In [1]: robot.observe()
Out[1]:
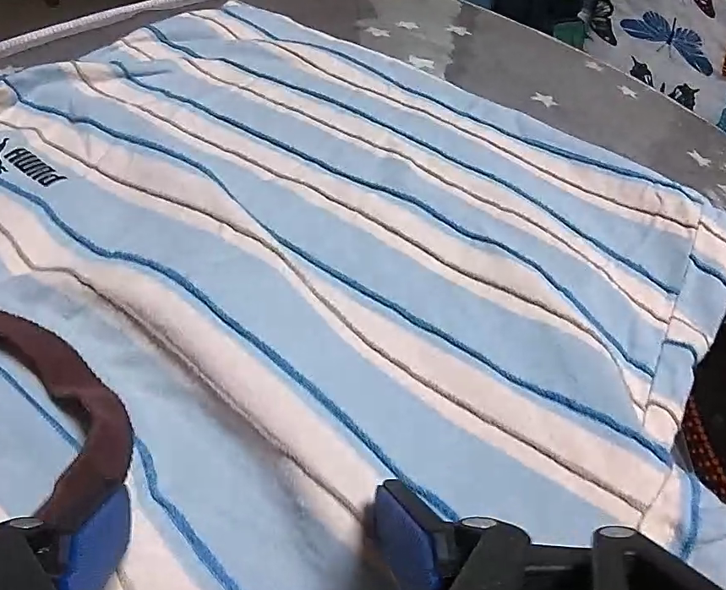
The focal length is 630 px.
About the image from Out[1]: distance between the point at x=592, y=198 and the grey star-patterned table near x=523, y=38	32.8 cm.
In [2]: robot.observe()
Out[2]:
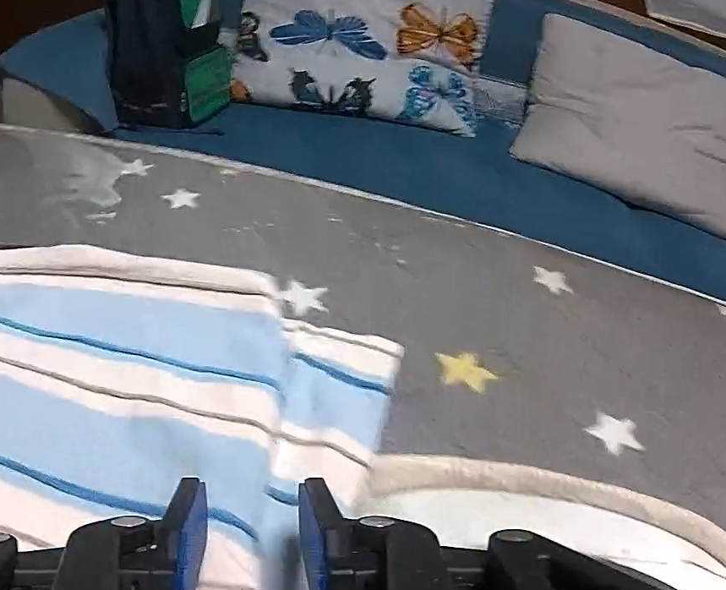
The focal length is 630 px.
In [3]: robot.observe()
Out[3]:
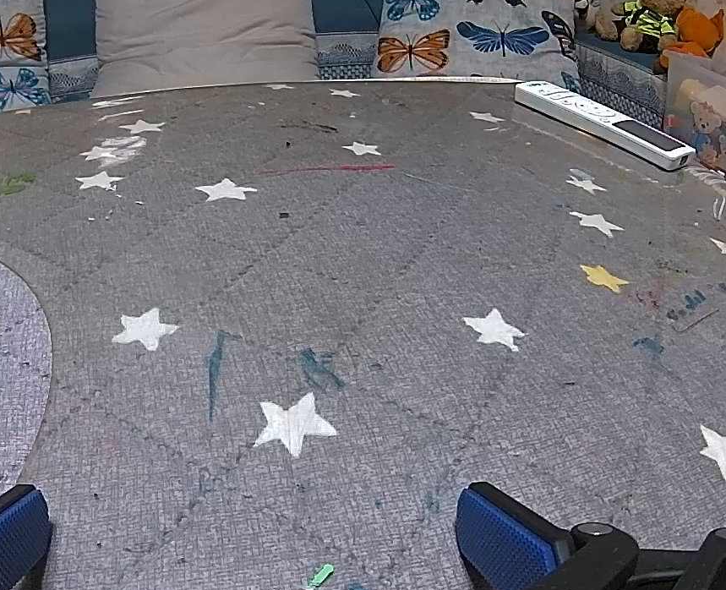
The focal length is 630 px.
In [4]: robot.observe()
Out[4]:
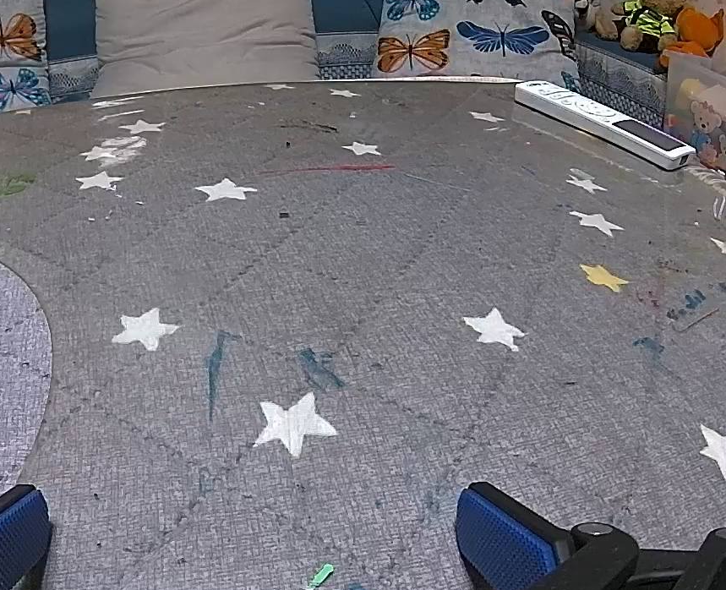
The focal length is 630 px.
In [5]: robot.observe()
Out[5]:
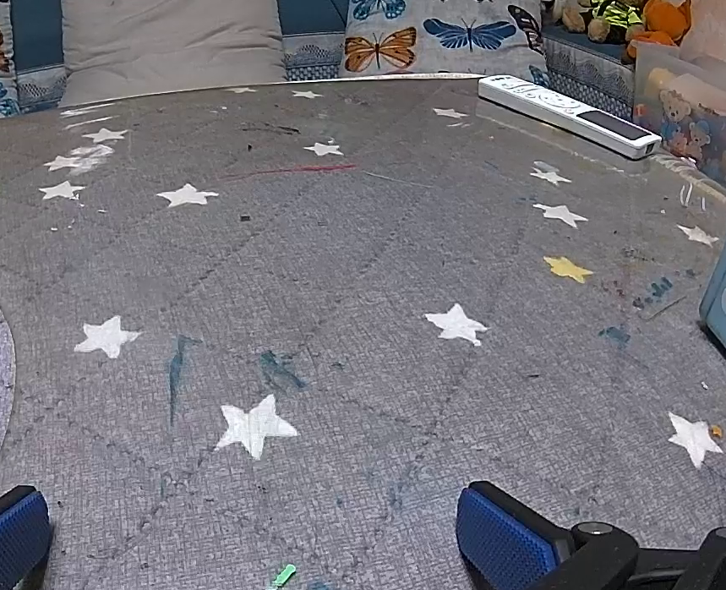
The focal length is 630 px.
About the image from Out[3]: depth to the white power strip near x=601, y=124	46.5 cm.
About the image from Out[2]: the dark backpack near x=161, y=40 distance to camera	113.3 cm.
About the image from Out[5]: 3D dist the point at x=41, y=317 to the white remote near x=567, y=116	40.5 cm.
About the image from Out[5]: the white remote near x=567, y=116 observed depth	47.0 cm.
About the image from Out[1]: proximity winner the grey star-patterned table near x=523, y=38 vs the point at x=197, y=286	The point at x=197, y=286.
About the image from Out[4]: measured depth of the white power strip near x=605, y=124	46.3 cm.
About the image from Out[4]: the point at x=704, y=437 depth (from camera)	20.0 cm.
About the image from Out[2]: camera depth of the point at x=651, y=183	138.6 cm.
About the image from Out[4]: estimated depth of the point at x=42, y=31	147.9 cm.
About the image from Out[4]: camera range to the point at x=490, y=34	174.3 cm.
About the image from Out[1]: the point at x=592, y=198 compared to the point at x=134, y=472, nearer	The point at x=134, y=472.
